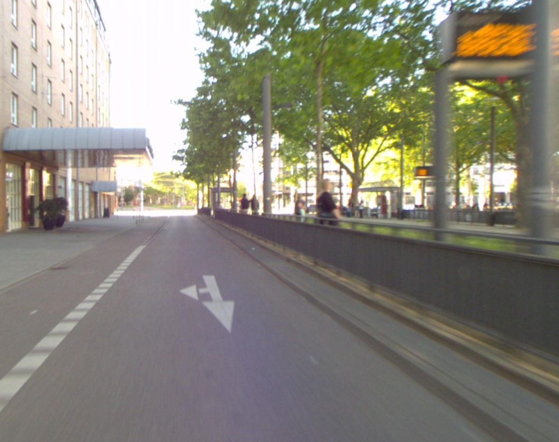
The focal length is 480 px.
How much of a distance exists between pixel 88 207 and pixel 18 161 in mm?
23949

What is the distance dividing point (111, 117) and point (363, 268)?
62.9 meters

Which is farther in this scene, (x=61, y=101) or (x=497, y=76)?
(x=61, y=101)

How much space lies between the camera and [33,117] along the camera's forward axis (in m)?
26.9

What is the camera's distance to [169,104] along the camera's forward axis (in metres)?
20.4

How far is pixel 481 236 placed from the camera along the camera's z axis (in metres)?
21.6

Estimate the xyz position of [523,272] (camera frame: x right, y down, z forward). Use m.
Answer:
(1.77, 0.38, 4.10)

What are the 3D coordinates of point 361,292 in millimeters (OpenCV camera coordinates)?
(1164, 1079, 7722)

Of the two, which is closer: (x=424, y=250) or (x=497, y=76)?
(x=424, y=250)

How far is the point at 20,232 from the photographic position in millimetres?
24199

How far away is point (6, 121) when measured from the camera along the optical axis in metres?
22.3

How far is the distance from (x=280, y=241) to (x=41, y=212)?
22.8 m

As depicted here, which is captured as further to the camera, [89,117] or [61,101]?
[89,117]

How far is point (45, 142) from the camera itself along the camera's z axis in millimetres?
22309

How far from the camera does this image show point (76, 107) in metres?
40.1

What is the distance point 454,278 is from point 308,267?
5385 mm

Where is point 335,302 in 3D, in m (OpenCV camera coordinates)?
(0.77, 1.23, 7.66)

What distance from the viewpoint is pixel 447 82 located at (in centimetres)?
599

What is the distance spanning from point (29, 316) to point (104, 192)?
55598 mm

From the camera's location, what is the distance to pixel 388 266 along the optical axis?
643 cm

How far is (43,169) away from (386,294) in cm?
2870

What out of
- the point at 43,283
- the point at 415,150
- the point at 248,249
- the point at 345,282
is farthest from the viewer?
the point at 415,150

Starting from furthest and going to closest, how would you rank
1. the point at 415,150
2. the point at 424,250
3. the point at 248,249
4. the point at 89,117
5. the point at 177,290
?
the point at 415,150
the point at 89,117
the point at 248,249
the point at 177,290
the point at 424,250
